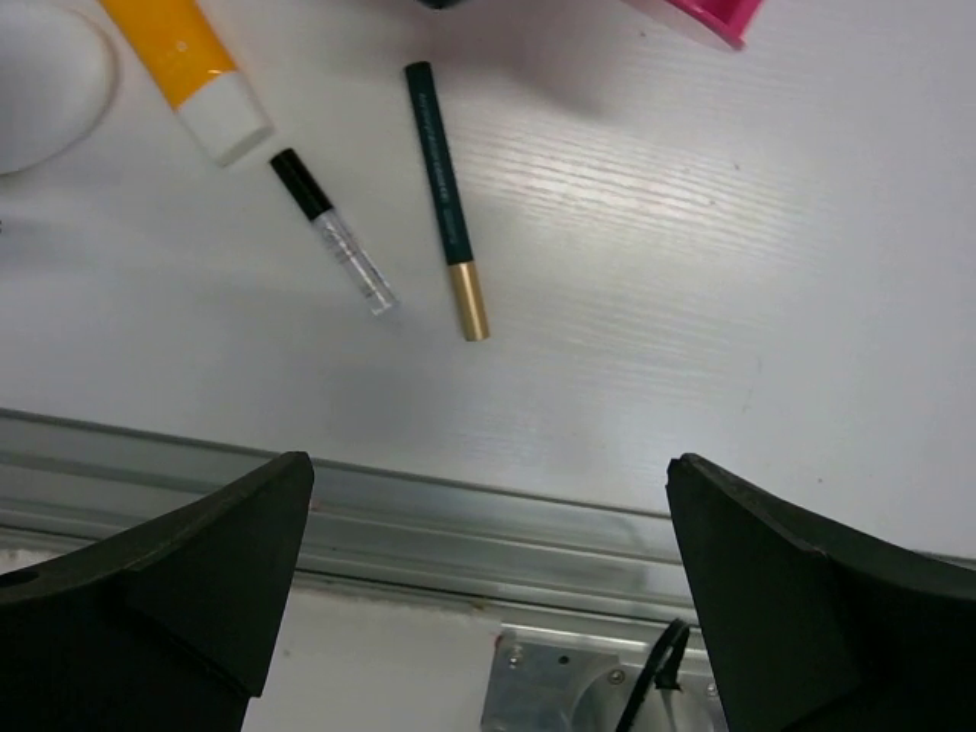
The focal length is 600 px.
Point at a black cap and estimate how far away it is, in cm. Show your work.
Position in the image: (313, 202)
Endpoints: (279, 153), (321, 213)
Span in pixels = √((321 − 279)² + (213 − 153)²) = 73 px
Actual span ≈ 3.3 cm
Depth = focal length × actual span / span in pixels = 600 × 3.3 / 73 = 27.1 cm
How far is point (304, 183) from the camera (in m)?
0.28
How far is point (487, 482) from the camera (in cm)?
33.4
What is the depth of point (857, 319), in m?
0.31
